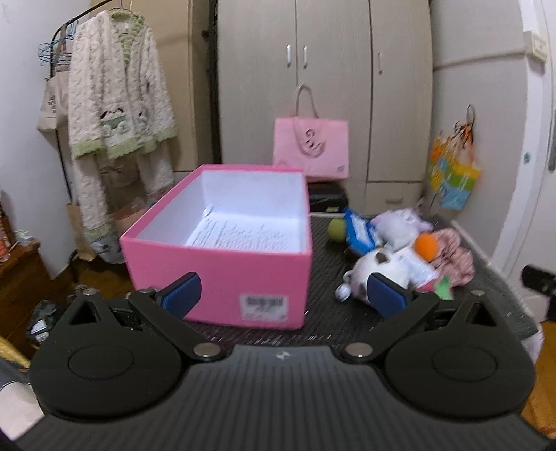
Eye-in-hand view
In the real scene, the open pink box near column 222, row 274 and the spot at column 385, row 119 are separated by 115 cm, point to point.
When the spot at column 277, row 57 and the dark mat near column 327, row 264 are compared by camera distance, the farther is the spot at column 277, row 57.
Relative to the spot at column 504, row 211, the fluffy robe near column 118, row 104 is further back by 14 cm.
Given the spot at column 385, row 119 and the open pink box near column 222, row 274, the farther one from the lens is the spot at column 385, row 119.
Comparing the spot at column 154, row 238 and the spot at column 310, row 76, the smaller distance from the camera belongs to the spot at column 154, row 238.
